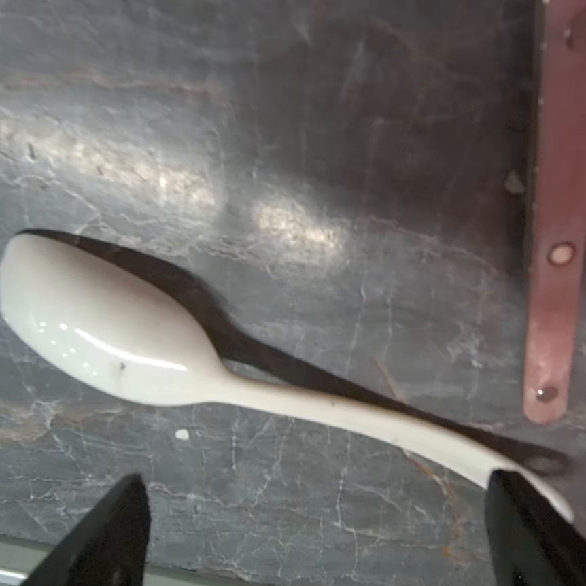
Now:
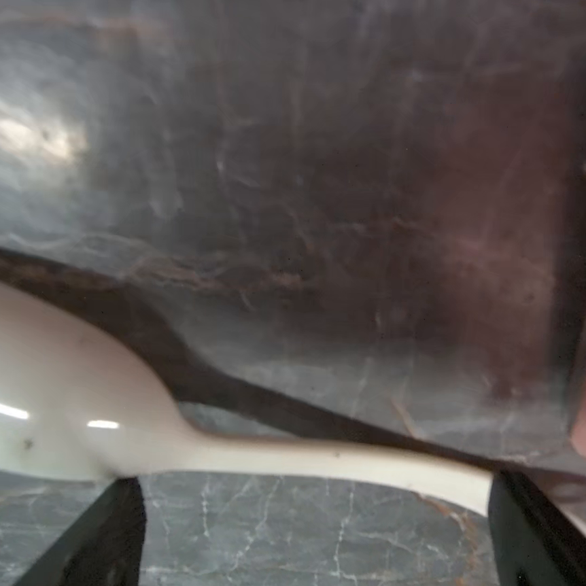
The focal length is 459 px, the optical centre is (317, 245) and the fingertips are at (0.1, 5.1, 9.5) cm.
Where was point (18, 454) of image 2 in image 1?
[110, 379]
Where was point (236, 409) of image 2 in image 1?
[259, 358]
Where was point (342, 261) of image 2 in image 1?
[336, 245]
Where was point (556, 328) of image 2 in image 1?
[502, 310]
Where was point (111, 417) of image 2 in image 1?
[172, 357]
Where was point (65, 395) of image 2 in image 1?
[144, 339]
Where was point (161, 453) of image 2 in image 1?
[204, 388]
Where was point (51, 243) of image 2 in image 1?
[146, 221]
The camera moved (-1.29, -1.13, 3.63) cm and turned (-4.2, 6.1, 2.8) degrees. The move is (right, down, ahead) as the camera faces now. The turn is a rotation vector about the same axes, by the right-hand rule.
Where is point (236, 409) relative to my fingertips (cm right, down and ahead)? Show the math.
Match in image 1: (259, 358)
Lens distortion: small
Corrected for the turn = (259, 358) rotated by (4.2, -6.1, -2.8) degrees = (215, 329)
Shift in y = 329 - 409 = -80 px
Pixels from centre = 329 - 245 = 84 px
Depth = (focal length * move down - pixels from centre * move ahead) / shift = (459 * (-1.13) - 84 * 3.63) / (-80) = (-518.67 - 304.92) / (-80) = -823.59 / (-80) = 10.3 cm
Right of the camera ~ -1.8 cm
Down from the camera ~ 3.4 cm
Offset = (right, down, depth) - fingertips = (-1.8, 3.4, 10.3) - (0.1, 5.1, 9.5) = (-1.9, -1.7, 0.8) cm
Would closing now pinch that exact spot? maybe
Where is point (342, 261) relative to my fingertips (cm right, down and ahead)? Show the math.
Match in image 1: (336, 245)
Lens distortion: small
Corrected for the turn = (336, 245) rotated by (4.2, -6.1, -2.8) degrees = (286, 212)
Shift in x = 286 - 342 = -56 px
Pixels from centre = 286 - 317 = -31 px
Depth = (focal length * move right - pixels from centre * move ahead) / shift = (459 * (-1.29) - (-31) * 3.63) / (-56) = (-592.11 - (-112.53)) / (-56) = -479.58 / (-56) = 8.6 cm
Right of the camera = (x - centre x) * depth / focal length = (342 - 317) * 8.6 / 459 = 0.5 cm
Down from the camera = (y - centre y) * depth / focal length = (261 - 245) * 8.6 / 459 = 0.3 cm
Offset = (right, down, depth) - fingertips = (0.5, 0.3, 8.6) - (0.1, 5.1, 9.5) = (0.4, -4.8, -0.9) cm
Would closing now pinch that exact spot? no
